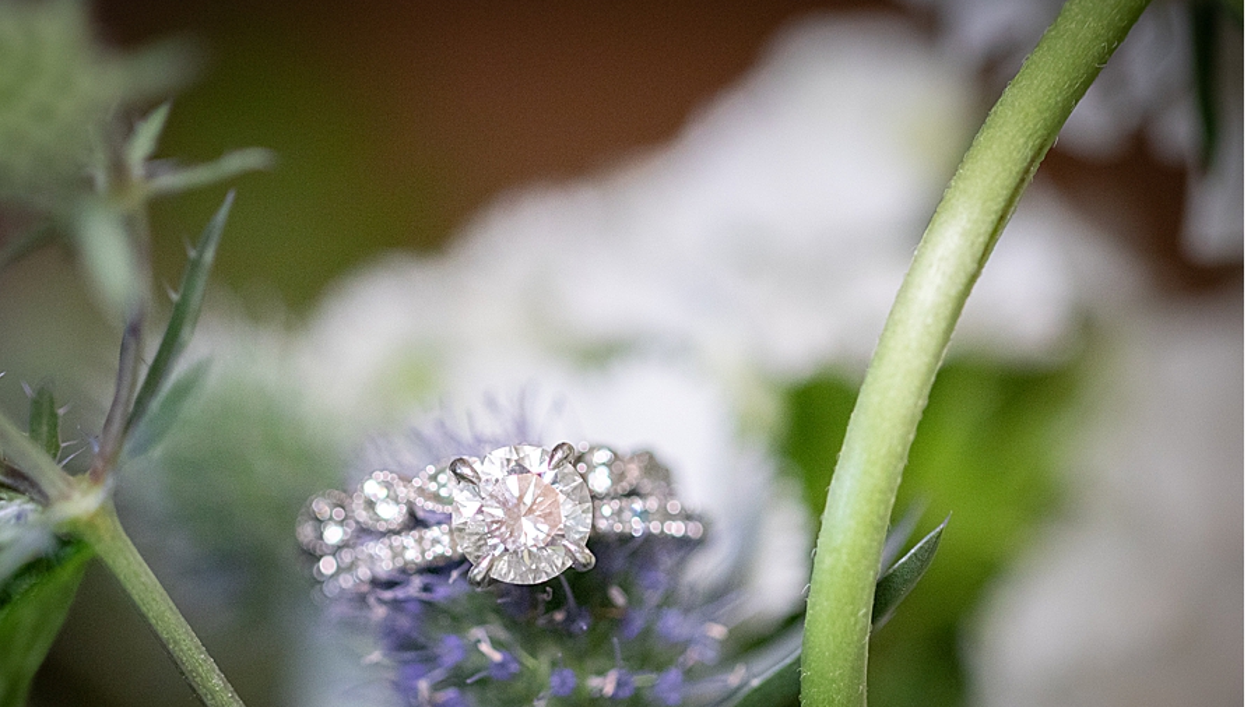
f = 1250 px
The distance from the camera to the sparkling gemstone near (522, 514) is 64 mm.
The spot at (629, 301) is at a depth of 73 mm.
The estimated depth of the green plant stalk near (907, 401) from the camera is 56 mm.
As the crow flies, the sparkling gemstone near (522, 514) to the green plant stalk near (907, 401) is 20 mm.
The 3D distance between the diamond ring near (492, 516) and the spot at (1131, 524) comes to 37 mm.
